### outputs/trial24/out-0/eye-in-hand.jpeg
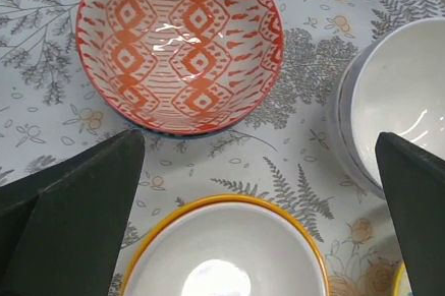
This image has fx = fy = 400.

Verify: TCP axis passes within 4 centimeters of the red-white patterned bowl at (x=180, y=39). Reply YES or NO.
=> NO
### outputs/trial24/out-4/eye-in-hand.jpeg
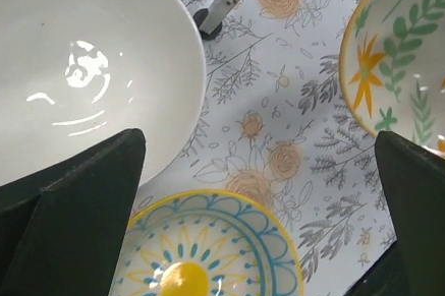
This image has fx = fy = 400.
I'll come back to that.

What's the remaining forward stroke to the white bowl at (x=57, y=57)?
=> 7.8 centimeters
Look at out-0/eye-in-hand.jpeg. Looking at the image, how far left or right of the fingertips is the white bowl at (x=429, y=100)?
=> right by 12.5 centimeters
